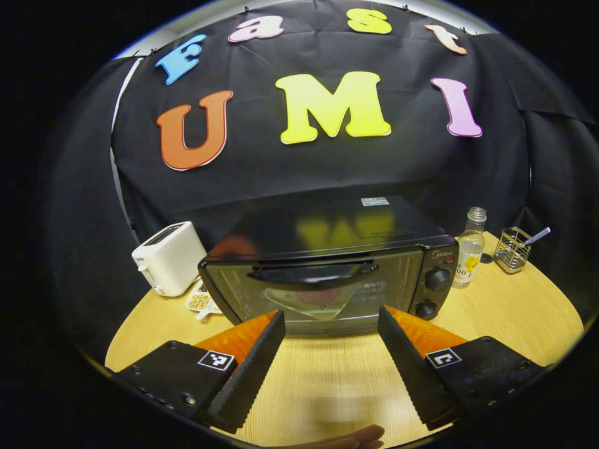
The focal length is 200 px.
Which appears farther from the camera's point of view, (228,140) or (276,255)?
(228,140)

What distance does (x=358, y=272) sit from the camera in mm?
190

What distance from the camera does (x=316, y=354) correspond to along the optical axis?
26.0cm

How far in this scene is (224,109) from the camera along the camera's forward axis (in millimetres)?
538

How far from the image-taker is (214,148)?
0.589m

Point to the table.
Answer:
(496,312)

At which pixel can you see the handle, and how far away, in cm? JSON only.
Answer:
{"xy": [312, 272], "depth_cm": 20.1}

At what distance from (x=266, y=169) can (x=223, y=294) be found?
47.8 cm

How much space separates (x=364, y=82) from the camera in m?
0.487

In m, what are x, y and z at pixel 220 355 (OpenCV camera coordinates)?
(-0.043, 0.071, 0.072)

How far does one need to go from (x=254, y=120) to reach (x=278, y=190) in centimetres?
28.6

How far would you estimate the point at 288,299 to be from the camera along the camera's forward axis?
0.256 metres

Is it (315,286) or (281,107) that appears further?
(281,107)

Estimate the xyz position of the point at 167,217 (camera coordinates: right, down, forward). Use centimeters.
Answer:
(-53.1, -3.4, 66.6)

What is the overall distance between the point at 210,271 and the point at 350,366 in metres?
0.258

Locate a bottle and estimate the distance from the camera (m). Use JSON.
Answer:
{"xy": [470, 247], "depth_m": 0.276}

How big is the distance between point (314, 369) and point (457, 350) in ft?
0.869

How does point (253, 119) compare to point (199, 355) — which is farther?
point (253, 119)

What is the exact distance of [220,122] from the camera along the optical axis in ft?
1.826

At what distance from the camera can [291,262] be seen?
0.217 meters
